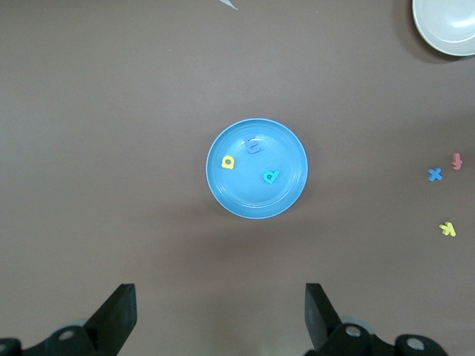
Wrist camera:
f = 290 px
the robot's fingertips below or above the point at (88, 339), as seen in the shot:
Above
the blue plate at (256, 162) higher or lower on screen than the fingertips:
Higher
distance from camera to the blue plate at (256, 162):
574 millimetres
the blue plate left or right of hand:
Right
